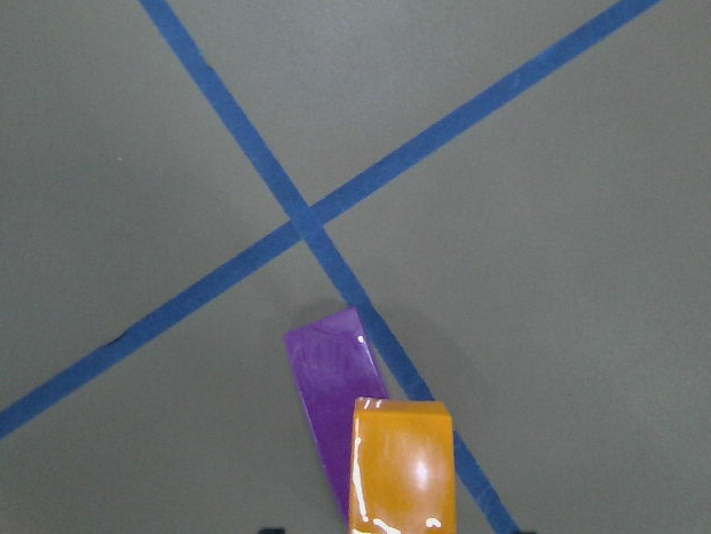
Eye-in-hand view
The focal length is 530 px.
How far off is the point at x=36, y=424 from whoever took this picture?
0.227 m
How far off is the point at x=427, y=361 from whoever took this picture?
0.225 m
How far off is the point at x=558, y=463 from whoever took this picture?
0.225 m
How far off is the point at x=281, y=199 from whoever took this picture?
0.229 m
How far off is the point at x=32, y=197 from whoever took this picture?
0.230 m
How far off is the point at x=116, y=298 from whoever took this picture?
0.228 m
